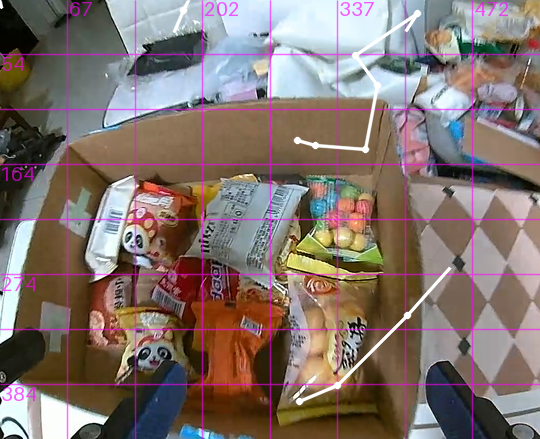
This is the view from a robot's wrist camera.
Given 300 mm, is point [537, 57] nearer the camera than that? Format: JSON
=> {"result": false}
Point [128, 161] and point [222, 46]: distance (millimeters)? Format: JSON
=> {"result_mm": 826}
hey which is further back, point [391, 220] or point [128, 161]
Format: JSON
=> {"result": "point [128, 161]"}
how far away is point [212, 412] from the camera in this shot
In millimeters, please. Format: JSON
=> {"result_mm": 222}
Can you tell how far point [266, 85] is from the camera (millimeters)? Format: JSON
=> {"result_mm": 831}
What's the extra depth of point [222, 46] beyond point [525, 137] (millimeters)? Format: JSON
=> {"result_mm": 341}
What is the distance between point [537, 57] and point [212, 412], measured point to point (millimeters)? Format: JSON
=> {"result_mm": 1135}
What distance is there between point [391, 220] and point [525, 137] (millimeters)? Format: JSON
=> {"result_mm": 751}
